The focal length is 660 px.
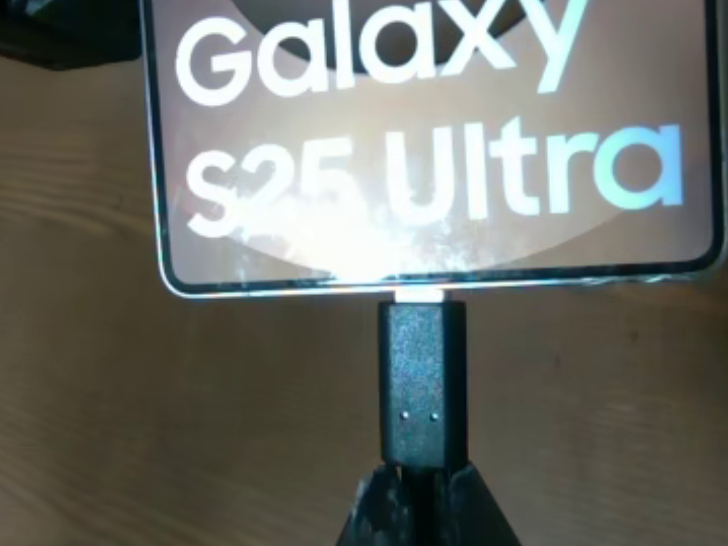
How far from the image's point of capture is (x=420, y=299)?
86mm

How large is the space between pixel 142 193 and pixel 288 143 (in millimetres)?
413

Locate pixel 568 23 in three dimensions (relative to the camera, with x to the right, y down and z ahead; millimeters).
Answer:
(25, -30, 77)

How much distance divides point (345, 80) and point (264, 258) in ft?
0.086

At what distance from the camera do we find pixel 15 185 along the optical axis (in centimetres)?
53.2

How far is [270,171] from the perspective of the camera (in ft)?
0.296

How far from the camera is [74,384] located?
424 mm

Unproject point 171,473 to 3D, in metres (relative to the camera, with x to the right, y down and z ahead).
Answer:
(-0.106, 0.112, 0.370)

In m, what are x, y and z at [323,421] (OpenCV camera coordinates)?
(-0.021, 0.078, 0.349)

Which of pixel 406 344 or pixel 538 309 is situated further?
pixel 538 309

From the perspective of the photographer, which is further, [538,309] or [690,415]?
[538,309]

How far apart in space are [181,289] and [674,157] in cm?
6.7

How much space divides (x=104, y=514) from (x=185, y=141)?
34.4 centimetres

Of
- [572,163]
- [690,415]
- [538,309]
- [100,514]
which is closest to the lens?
[572,163]

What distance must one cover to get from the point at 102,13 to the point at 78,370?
0.351m

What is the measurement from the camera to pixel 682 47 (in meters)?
0.075

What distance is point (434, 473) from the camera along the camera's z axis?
0.271 ft

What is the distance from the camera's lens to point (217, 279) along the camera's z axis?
0.306ft

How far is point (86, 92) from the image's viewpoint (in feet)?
1.800

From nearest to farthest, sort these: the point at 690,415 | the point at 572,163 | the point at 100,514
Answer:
1. the point at 572,163
2. the point at 690,415
3. the point at 100,514

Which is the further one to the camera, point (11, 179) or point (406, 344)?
point (11, 179)

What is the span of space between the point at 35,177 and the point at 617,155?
1.760ft

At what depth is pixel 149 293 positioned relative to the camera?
0.432m
